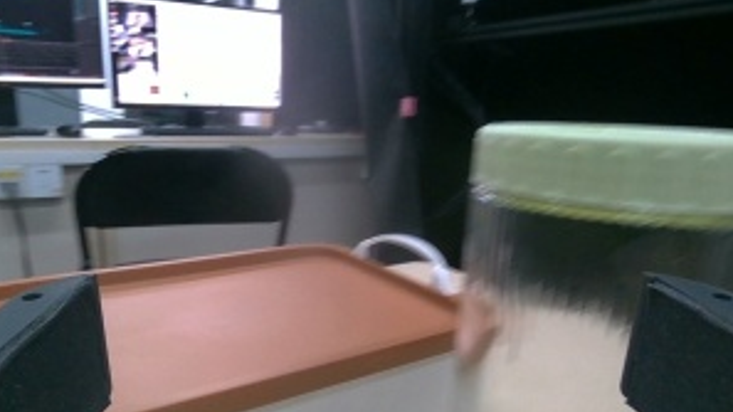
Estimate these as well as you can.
Check whether the width of the monitors at (196, 53) is under 0.13 metres. Answer yes or no.
No
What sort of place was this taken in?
It looks like an indoor workspace with computer screens on a desk.
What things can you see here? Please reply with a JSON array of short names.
["clear jar with a pale green lid", "orange-brown tray", "black chair", "monitors", "desk", "white curved cable or handle", "dark curtain", "gripper fingers"]
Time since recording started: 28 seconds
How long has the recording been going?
28 seconds
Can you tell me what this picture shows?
A blurry clear jar with a pale green lid is close to the camera between two dark gripper fingers, with an orange-brown tray, a black chair and a desk with monitors behind it.
